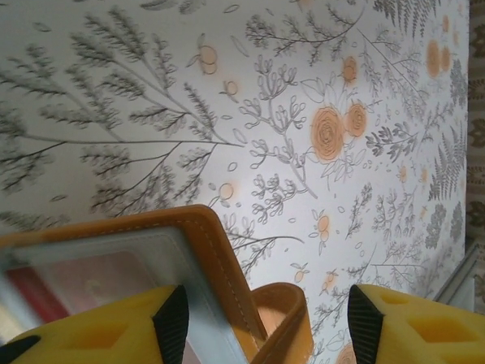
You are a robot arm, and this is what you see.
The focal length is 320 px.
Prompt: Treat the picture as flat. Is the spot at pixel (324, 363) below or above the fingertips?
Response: below

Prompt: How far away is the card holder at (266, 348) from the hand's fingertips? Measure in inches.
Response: roughly 0.6 inches

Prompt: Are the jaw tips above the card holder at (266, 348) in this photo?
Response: yes

